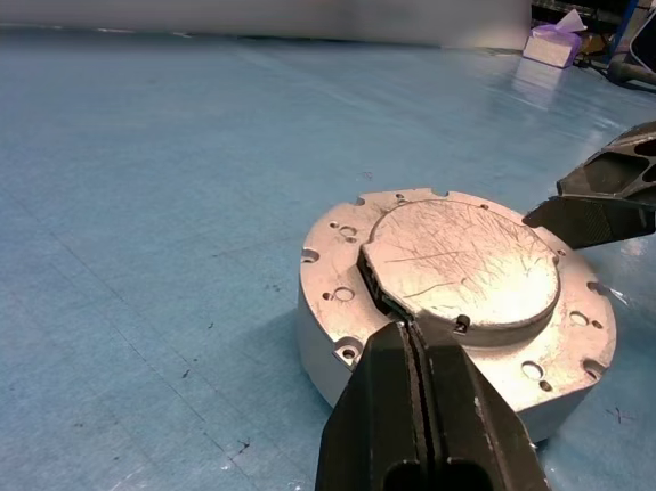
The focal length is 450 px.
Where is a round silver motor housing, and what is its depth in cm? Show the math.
Position in the image: (454, 261)
Endpoints: (300, 280), (614, 339)
Span in pixels = √((614 - 300)² + (339 - 280)²) = 319 px
Real span ≈ 8.7 cm
Depth = focal length · real span / span in pixels = 450 · 8.7 / 319 = 12.3 cm
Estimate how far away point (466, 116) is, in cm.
43.8
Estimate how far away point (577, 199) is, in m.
0.157
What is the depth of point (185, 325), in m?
0.142
